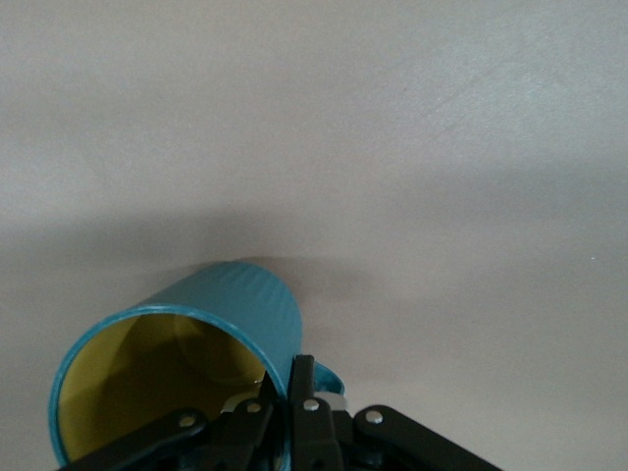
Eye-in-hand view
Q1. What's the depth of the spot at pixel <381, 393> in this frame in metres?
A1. 0.245 metres

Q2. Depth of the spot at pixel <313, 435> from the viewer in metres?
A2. 0.098 metres

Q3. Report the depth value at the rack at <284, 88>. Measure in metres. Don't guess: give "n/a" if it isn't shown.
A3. n/a

